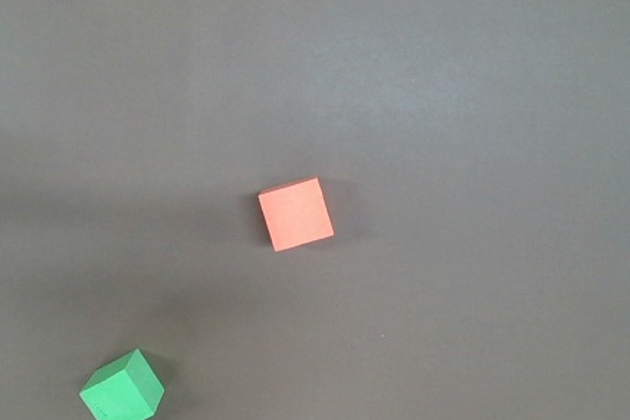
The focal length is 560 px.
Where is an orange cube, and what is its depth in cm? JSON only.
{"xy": [297, 215], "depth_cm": 55.8}
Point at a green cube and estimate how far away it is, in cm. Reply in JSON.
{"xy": [124, 391], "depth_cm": 59.9}
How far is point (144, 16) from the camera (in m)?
0.580
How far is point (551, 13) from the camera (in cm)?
56.9
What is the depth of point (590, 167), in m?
0.597
